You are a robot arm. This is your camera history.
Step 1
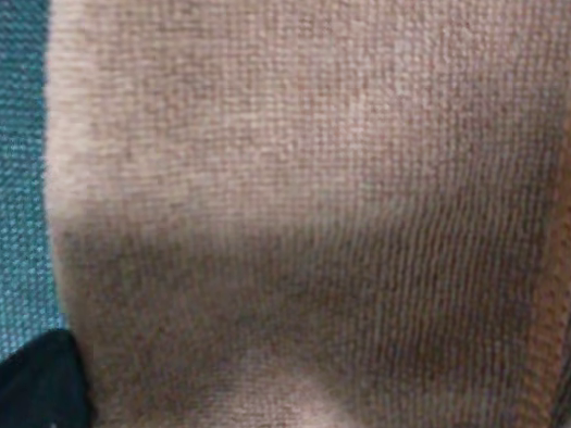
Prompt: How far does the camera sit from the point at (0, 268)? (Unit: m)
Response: 0.126 metres

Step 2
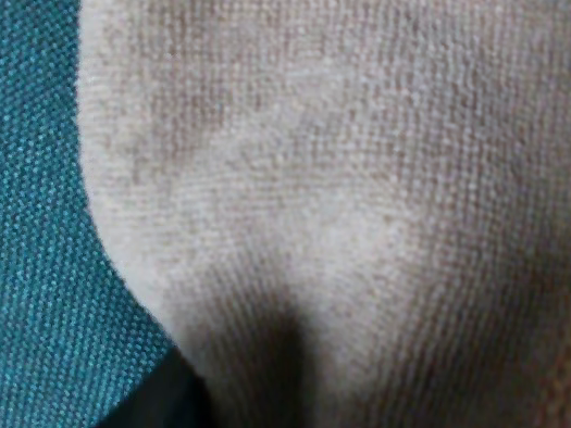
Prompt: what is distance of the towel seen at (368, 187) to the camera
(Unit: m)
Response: 0.079 metres

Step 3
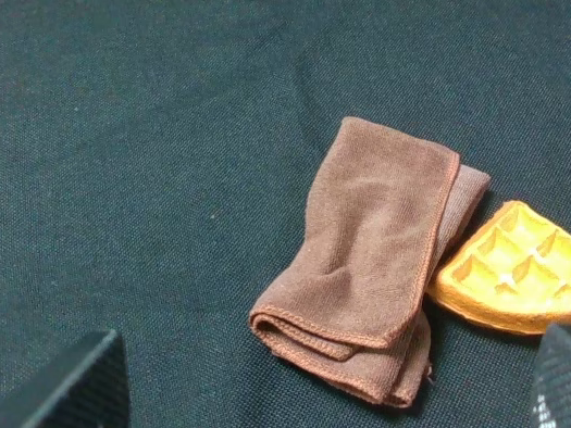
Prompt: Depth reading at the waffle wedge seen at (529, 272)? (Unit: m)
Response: 0.332 metres

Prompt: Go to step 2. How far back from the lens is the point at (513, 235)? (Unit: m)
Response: 0.078 metres

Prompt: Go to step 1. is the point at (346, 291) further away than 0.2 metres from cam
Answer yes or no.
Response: no

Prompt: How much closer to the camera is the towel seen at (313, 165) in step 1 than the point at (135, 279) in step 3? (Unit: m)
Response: 0.261 metres

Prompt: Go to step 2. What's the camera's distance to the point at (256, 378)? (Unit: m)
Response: 0.085 metres

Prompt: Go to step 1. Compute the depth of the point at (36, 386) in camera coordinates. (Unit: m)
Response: 0.092 metres

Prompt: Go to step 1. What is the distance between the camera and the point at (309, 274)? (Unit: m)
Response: 0.098 metres

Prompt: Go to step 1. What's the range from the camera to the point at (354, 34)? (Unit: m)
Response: 0.089 metres

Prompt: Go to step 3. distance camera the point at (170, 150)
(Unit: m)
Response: 0.404 metres

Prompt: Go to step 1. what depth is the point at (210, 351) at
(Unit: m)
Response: 0.107 metres

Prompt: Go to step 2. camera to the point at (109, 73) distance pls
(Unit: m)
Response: 0.089 metres

